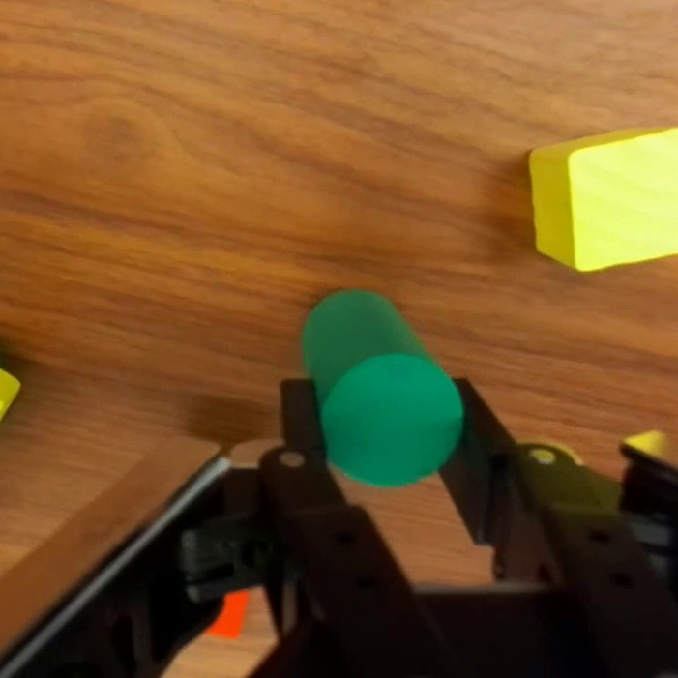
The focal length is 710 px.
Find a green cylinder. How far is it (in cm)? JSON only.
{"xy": [387, 395], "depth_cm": 14.8}
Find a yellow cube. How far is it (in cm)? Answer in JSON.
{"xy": [615, 180], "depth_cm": 16.1}
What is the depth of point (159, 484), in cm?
11.5
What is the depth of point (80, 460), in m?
0.225
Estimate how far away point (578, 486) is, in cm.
12.0
